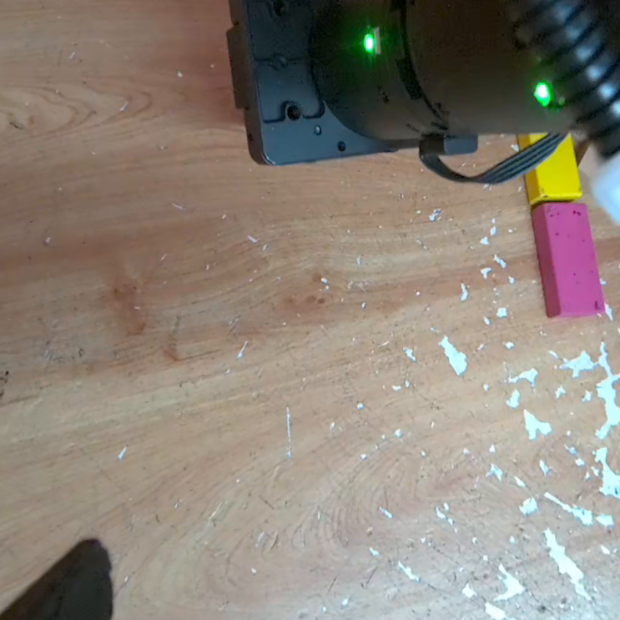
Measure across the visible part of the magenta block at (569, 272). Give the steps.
Real size: about 6.1 cm
Edge pixels: (558, 203), (576, 316)
Size in pixels = sqrt((576 - 558)^2 + (316 - 203)^2) = 114 px
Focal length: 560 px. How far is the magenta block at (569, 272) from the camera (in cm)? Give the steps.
Depth = focal length * real size / size in pixels = 560 * 6.1 / 114 = 30.0 cm
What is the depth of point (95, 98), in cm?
28.8
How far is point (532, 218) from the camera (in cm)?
33.1
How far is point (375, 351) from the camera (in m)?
0.290
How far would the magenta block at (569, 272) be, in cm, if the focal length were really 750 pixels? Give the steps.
Depth = focal length * real size / size in pixels = 750 * 6.1 / 114 = 40.1 cm
